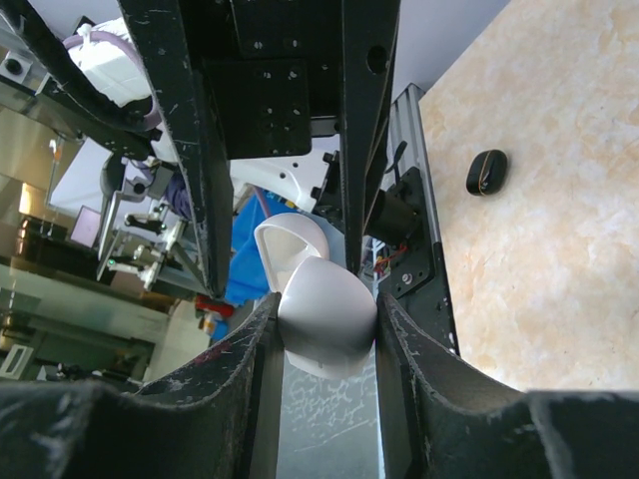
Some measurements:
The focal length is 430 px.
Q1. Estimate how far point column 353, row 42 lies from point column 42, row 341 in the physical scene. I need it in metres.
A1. Around 5.639 metres.

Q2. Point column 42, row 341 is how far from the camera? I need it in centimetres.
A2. Point column 42, row 341 sits about 478.0 centimetres away.

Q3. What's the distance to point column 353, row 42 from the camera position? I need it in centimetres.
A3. Estimated at 14.2 centimetres.

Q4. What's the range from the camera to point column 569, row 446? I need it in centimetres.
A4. Roughly 3.2 centimetres from the viewpoint.

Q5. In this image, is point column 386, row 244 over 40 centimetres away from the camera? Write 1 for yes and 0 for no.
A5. 1

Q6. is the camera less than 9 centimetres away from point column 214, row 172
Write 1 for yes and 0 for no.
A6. 0

